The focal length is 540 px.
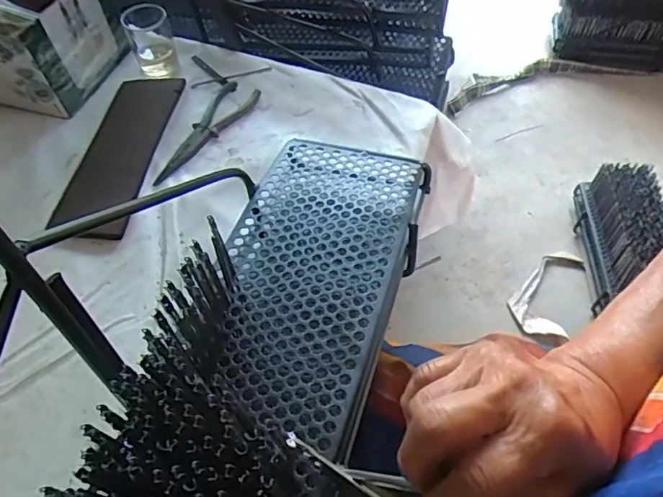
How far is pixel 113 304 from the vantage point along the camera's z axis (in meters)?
0.52

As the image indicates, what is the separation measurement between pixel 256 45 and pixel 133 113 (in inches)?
10.94

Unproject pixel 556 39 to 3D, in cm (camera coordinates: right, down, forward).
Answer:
(68.7, -63.6, 163.3)

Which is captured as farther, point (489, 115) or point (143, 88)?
point (489, 115)

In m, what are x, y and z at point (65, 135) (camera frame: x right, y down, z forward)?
(-0.333, -0.141, 0.669)

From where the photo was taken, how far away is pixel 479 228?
126.3 centimetres

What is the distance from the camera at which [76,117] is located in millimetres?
693

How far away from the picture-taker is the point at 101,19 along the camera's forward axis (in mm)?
716

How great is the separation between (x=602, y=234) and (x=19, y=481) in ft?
3.64

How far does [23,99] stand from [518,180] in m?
1.11

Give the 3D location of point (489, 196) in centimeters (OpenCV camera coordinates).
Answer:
(39.3, -13.0, 132.9)

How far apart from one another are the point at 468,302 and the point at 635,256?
32.9 centimetres

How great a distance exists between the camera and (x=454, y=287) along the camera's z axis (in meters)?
1.16

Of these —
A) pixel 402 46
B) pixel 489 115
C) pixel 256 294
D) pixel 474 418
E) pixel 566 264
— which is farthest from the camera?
pixel 489 115

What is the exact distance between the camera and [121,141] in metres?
0.64

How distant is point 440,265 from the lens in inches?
47.16

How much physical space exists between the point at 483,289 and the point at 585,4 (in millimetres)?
944

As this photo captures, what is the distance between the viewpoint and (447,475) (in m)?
0.25

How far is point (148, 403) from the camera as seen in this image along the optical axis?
300 mm

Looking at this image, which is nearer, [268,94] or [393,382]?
[393,382]

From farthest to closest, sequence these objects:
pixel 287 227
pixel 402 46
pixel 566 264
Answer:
1. pixel 566 264
2. pixel 402 46
3. pixel 287 227

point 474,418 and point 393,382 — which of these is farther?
point 393,382

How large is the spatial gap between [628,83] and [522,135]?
1.377 feet
